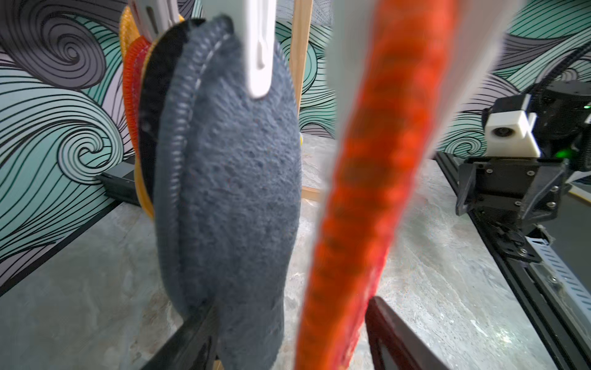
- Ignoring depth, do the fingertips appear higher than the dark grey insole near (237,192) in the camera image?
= no
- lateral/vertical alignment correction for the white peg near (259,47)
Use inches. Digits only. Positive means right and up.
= (-0.4, 3.8)
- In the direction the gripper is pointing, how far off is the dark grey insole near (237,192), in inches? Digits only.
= 0.4
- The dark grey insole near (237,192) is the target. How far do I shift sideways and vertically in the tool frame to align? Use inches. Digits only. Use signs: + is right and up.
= (-0.9, 1.9)
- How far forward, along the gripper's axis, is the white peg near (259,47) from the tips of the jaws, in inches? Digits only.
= 0.9
